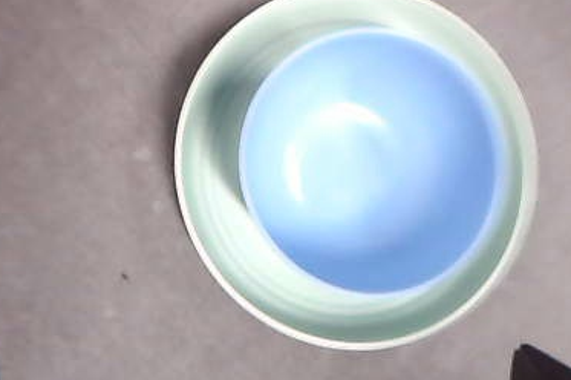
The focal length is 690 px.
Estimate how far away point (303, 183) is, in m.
0.396
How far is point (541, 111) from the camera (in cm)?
42.2
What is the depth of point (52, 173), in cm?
38.1
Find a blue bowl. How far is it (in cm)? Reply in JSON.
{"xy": [374, 173], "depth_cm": 40.2}
